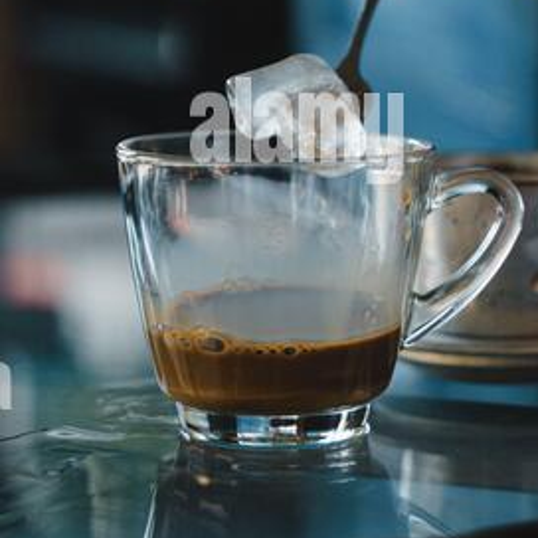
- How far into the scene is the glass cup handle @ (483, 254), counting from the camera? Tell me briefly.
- Looks like 607 mm.
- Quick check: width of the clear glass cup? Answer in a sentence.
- That'd be about 93 mm.
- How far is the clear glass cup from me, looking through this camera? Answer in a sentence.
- I'd estimate 578 mm.
